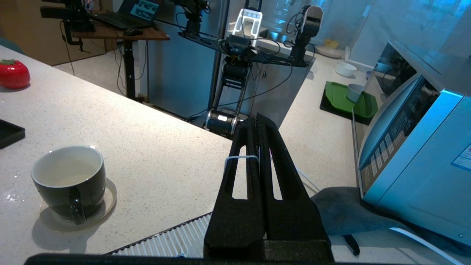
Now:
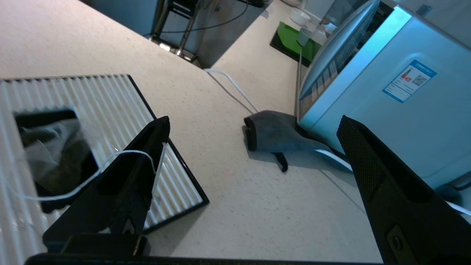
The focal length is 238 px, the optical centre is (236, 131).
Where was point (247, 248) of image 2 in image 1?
out of view
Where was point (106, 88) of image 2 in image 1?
[200, 228]
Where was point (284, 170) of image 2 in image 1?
[356, 254]
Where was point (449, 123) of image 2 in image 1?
out of view
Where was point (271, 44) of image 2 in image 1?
[320, 107]
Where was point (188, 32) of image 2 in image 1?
[241, 102]
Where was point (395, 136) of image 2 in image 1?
out of view
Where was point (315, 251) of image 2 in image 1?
out of view
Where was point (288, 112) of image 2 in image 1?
[350, 183]
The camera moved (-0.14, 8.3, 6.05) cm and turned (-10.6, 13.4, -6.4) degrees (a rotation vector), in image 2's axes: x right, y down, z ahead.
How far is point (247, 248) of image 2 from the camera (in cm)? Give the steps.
In image 1: out of view, so can't triangulate
Estimated depth: about 31.1 cm
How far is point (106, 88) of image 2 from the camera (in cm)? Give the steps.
In image 1: (200, 228)
Lens distortion: small
Without the rotation = (200, 228) rotated by (10.6, -13.4, 6.4) degrees = (135, 177)
Shift in y = 177 - 88 = 89 px
Pixels from centre = 177 - 131 = 46 px
Depth = (focal length * move down - pixels from centre * move ahead) / shift = (238 * 8.3 - 46 * 6.05) / 89 = (1975.4 - 278.3) / 89 = 1697.1 / 89 = 19.1 cm
